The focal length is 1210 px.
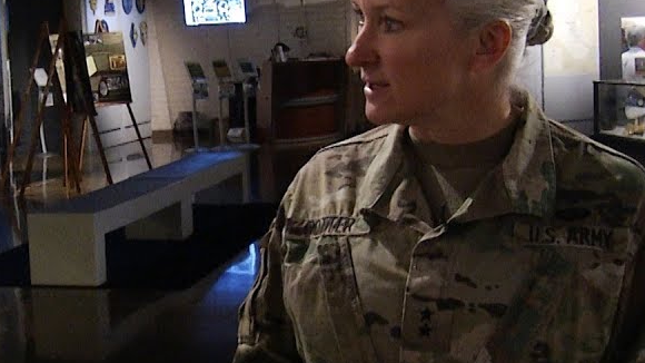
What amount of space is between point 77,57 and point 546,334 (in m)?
11.6

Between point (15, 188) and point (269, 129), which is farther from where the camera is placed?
point (269, 129)

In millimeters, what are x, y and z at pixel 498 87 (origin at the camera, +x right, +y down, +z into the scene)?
(239, -128, 1699)

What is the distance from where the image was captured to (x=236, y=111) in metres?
21.5

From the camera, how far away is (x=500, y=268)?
1.61 metres

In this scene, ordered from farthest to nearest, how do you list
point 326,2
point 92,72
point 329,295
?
point 326,2
point 92,72
point 329,295

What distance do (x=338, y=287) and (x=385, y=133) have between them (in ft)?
0.87

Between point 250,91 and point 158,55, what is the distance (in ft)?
10.4

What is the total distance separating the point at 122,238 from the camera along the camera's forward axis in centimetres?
1053

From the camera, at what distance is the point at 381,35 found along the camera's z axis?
1.63 m

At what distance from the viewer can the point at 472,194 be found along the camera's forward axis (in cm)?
165

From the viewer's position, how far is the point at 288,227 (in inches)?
68.4

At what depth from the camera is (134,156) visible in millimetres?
18000

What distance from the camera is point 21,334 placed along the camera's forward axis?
23.1 ft

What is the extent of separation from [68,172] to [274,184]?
237 cm

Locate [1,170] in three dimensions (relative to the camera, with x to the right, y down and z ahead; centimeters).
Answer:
(-385, -13, 1422)

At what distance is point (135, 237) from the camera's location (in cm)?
1050

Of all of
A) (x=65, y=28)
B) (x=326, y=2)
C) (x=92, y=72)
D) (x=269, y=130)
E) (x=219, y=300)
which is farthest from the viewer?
(x=326, y=2)

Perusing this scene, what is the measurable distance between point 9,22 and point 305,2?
709 cm

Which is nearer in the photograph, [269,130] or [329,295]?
[329,295]

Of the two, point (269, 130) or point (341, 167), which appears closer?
point (341, 167)

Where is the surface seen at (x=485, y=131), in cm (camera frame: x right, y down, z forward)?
(22, -7, 172)

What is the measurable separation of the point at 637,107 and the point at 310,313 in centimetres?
985
